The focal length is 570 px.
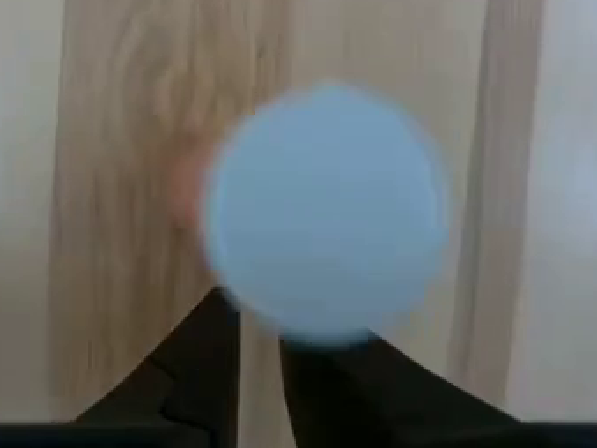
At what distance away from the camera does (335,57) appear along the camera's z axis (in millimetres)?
124

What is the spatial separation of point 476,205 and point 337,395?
3.13 inches

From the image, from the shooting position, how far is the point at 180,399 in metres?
0.06

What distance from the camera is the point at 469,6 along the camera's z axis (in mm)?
133

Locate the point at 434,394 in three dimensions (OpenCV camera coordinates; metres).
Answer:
(0.015, 0.019, 0.069)

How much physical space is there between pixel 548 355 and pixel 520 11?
8.2cm

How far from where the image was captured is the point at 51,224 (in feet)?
0.35

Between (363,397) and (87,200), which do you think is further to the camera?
(87,200)

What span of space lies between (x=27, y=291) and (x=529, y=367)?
0.12 metres

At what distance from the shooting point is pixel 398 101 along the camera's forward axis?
0.13m

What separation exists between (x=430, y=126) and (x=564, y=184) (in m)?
0.04

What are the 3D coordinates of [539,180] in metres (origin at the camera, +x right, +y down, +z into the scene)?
(0.056, -0.010, 0.144)

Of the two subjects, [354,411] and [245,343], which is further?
[245,343]

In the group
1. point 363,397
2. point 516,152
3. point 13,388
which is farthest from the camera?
point 516,152

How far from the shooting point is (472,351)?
5.65 inches

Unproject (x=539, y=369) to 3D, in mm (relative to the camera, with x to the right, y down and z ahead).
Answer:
(58, 35, 150)

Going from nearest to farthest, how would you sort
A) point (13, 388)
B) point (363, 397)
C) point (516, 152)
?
point (363, 397) → point (13, 388) → point (516, 152)

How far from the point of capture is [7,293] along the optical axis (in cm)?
10.6

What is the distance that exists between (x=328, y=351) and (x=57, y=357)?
62 mm

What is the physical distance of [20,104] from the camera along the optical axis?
0.339 ft

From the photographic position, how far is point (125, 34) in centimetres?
10.9

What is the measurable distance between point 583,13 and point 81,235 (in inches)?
4.92
